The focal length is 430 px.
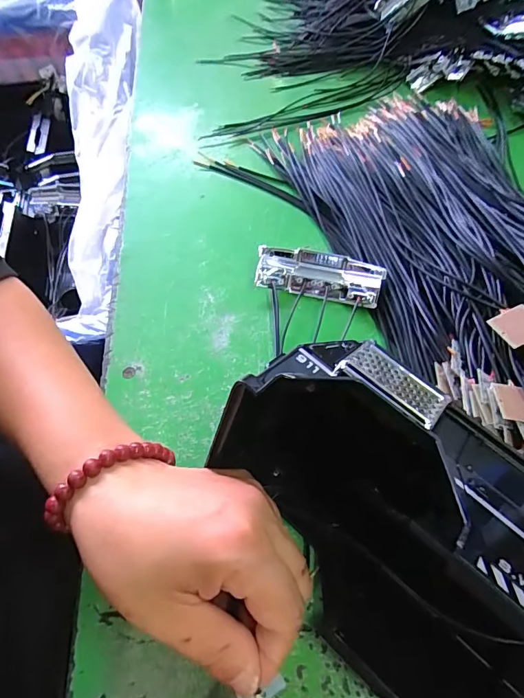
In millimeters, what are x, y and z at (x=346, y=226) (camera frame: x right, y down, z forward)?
(73, -106, 368)

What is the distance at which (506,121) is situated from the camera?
445mm

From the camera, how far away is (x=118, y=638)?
9.35 inches

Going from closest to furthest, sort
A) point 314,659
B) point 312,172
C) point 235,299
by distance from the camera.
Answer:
point 314,659 < point 235,299 < point 312,172

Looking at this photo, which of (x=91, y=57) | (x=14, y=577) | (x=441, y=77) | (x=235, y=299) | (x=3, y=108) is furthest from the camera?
(x=3, y=108)

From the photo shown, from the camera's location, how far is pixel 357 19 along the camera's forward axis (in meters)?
0.482

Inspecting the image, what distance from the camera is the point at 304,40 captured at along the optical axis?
504 millimetres

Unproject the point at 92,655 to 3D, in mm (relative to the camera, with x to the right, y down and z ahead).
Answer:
(-93, 168, 234)

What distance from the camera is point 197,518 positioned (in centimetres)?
17.5

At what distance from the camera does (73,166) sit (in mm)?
564

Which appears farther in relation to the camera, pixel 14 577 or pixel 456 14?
pixel 456 14

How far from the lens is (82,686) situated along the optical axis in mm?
227

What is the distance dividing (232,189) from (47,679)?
1.267 ft

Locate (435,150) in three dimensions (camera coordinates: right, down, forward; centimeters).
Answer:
(16.6, -19.0, 40.9)

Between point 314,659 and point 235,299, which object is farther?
point 235,299

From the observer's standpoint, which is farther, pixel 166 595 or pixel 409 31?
pixel 409 31

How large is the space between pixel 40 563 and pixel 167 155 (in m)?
0.364

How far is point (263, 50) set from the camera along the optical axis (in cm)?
51.4

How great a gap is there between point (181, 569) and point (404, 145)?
410 millimetres

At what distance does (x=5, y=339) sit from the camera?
0.238 meters

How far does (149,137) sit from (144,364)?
0.858 feet

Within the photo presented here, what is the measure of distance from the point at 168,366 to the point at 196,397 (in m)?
0.034

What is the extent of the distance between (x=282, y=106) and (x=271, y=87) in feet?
0.148
